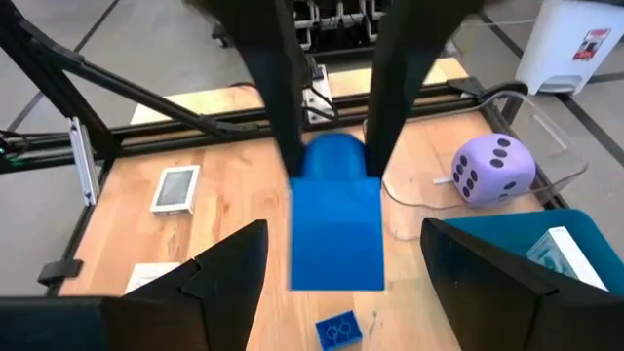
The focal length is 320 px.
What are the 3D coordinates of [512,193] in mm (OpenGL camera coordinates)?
(276, -22, -434)

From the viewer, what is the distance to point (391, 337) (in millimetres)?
372

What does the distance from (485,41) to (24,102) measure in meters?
3.389

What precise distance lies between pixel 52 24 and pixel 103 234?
3807mm

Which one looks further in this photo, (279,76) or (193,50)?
(193,50)

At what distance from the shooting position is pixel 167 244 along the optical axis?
1.580ft

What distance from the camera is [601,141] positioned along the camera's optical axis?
1597 mm

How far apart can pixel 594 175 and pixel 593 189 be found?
0.093m

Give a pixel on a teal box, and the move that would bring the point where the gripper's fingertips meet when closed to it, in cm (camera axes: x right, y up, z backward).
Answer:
[556, 253], offset (27.0, -7.0, -25.1)

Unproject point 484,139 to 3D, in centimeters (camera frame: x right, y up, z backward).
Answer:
(24.1, 5.3, -44.1)

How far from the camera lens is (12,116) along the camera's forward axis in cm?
214.7

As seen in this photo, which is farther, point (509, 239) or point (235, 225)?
point (235, 225)

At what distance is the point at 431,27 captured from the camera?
0.095 metres

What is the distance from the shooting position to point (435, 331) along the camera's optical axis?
0.372 meters

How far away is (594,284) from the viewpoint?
1.065 feet

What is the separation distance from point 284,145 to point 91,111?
58.1 cm

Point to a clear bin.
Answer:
(546, 161)

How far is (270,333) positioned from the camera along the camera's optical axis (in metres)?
0.387

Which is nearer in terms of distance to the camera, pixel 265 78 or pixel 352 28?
pixel 265 78

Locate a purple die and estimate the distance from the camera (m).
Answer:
(492, 168), 0.414 m
